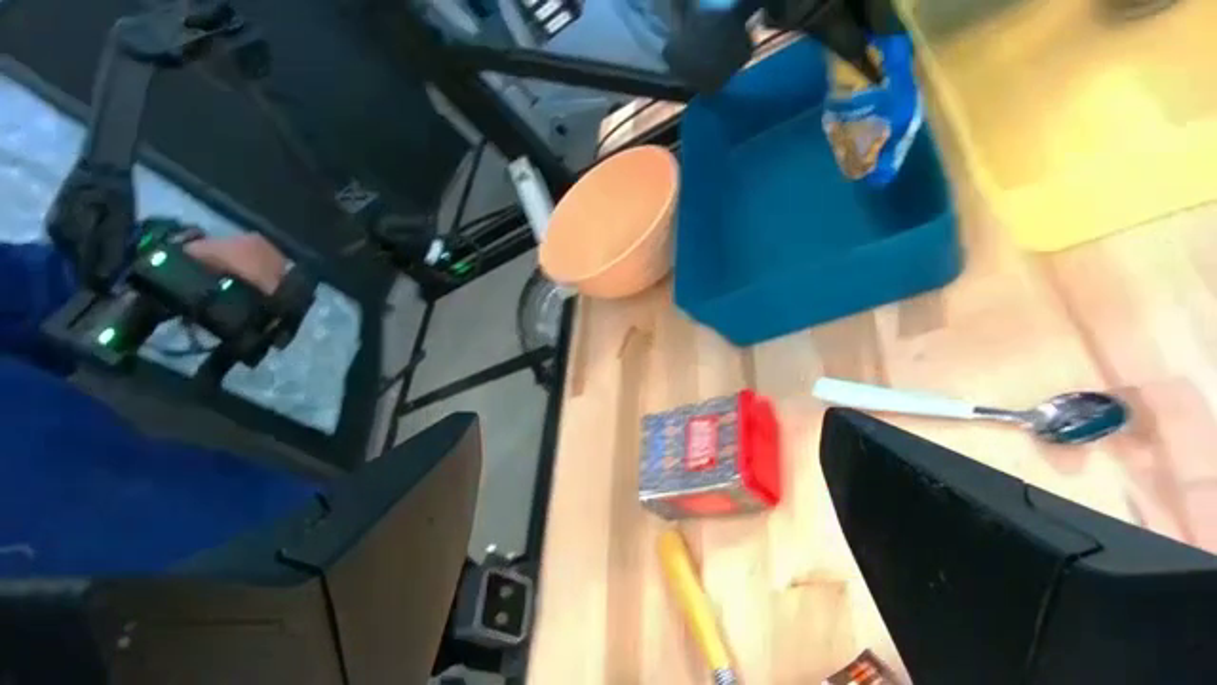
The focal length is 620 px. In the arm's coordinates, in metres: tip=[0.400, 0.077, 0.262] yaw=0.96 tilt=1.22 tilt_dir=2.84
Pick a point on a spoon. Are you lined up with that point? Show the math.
Spoon: at (1081, 419)
Going straight down, the gripper lands: below the image
Gap right in the image ~ 0.073 m
Gap up in the image ~ 0.114 m
Image right, in the arm's axes = (cos(yaw), sin(yaw)) = (cos(0.96), sin(0.96)) = (0.574, 0.819)
Image up, in the arm's axes = (-sin(yaw), cos(yaw)) = (-0.819, 0.574)
Move = gap right * image right + gap up * image up = 0.073 * (0.574, 0.819) + 0.114 * (-0.819, 0.574) = (-0.051, 0.125) m
Target = tip + move = (0.400, 0.077) + (-0.051, 0.125) = (0.349, 0.202) m
Length of the move = sqrt((-0.051)**2 + 0.125**2) = 0.135 m
Lined up (within 0.02 m)? 0.135 >= 0.02, so no
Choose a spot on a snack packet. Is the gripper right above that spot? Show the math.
Snack packet: at (866, 105)
Going straight down, the gripper lands: below the image
Gap right in the image ~ 0.059 m
Gap up in the image ~ 0.303 m
Image right, in the arm's axes = (cos(yaw), sin(yaw)) = (cos(0.96), sin(0.96)) = (0.574, 0.819)
Image up, in the arm's axes = (-sin(yaw), cos(yaw)) = (-0.819, 0.574)
Move = gap right * image right + gap up * image up = 0.059 * (0.574, 0.819) + 0.303 * (-0.819, 0.574) = (-0.214, 0.222) m
Target = tip + move = (0.400, 0.077) + (-0.214, 0.222) = (0.186, 0.299) m
Length of the move = sqrt((-0.214)**2 + 0.222**2) = 0.308 m
Lined up (within 0.02 m)? 0.308 >= 0.02, so no
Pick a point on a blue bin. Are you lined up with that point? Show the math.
Blue bin: at (818, 210)
Going straight down, the gripper lands: below the image
Gap right in the image ~ -0.005 m
Gap up in the image ~ 0.351 m
Image right, in the arm's axes = (cos(yaw), sin(yaw)) = (cos(0.96), sin(0.96)) = (0.574, 0.819)
Image up, in the arm's axes = (-sin(yaw), cos(yaw)) = (-0.819, 0.574)
Move = gap right * image right + gap up * image up = -0.005 * (0.574, 0.819) + 0.351 * (-0.819, 0.574) = (-0.290, 0.197) m
Target = tip + move = (0.400, 0.077) + (-0.290, 0.197) = (0.110, 0.274) m
Length of the move = sqrt((-0.290)**2 + 0.197**2) = 0.351 m
Lined up (within 0.02 m)? 0.351 >= 0.02, so no
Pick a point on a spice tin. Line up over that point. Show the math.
Spice tin: at (704, 457)
Going straight down, the gripper lands: below the image
Gap right in the image ~ -0.112 m
Gap up in the image ~ 0.145 m
Image right, in the arm's axes = (cos(yaw), sin(yaw)) = (cos(0.96), sin(0.96)) = (0.574, 0.819)
Image up, in the arm's axes = (-sin(yaw), cos(yaw)) = (-0.819, 0.574)
Move = gap right * image right + gap up * image up = -0.112 * (0.574, 0.819) + 0.145 * (-0.819, 0.574) = (-0.183, -0.008) m
Target = tip + move = (0.400, 0.077) + (-0.183, -0.008) = (0.217, 0.069) m
Length of the move = sqrt((-0.183)**2 + (-0.008)**2) = 0.183 m
Lined up to begin with (within 0.02 m)? 0.183 >= 0.02, so no
